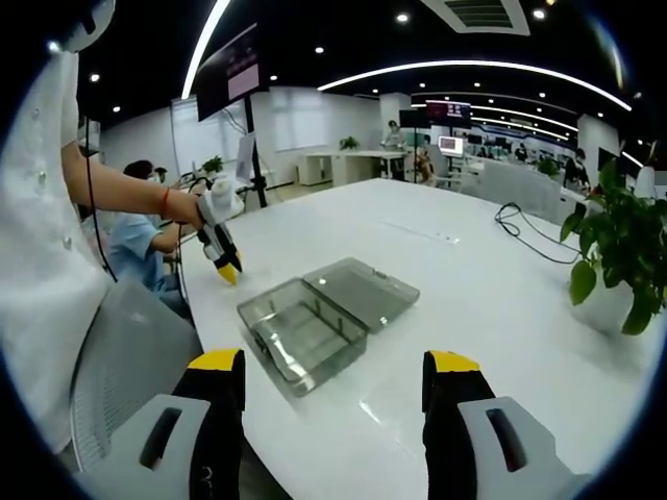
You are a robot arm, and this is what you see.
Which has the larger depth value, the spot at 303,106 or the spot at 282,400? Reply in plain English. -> Between the spot at 303,106 and the spot at 282,400, the greater distance from the camera belongs to the spot at 303,106.
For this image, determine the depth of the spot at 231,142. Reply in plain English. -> The image puts the spot at 231,142 at a depth of 423.4 centimetres.
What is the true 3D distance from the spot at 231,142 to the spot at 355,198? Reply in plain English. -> distance from the spot at 231,142 to the spot at 355,198 is roughly 474.8 centimetres
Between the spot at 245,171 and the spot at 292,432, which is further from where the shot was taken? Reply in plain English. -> Of the spot at 292,432 and the spot at 245,171, the more distant from the viewpoint is the spot at 245,171.
